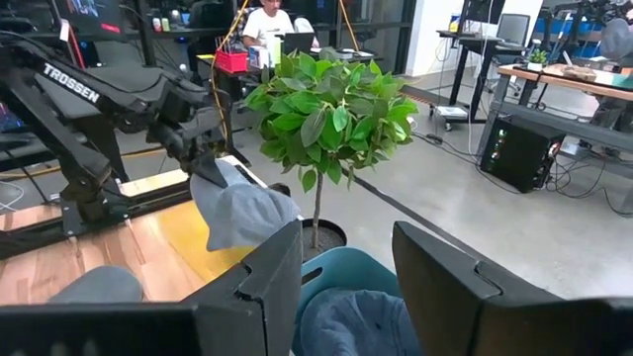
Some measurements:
(1) Which one is deeper in the image, the surface at (x=550, y=325) or the surface at (x=505, y=206)? Tell me briefly.
Solution: Looks like the surface at (x=505, y=206).
(2) in the picture how much farther away the surface at (x=474, y=144) is than the surface at (x=276, y=306)
Give it in centimeters. Tell me briefly.
Solution: Roughly 331.0 centimeters farther from the camera.
(3) depth of the surface at (x=250, y=292)
Give it in centimeters. Tell me briefly.
Solution: 6.1 centimeters.
(4) Need the farther of the surface at (x=470, y=220) and the surface at (x=39, y=246) from the camera. Tell me briefly.
Solution: That would be the surface at (x=470, y=220).
(5) How far would I have to move to get from the surface at (x=276, y=306) to the surface at (x=250, y=292) in a straight line in centimeters? Tell me briefly.
Solution: Just about 1.0 centimeters.
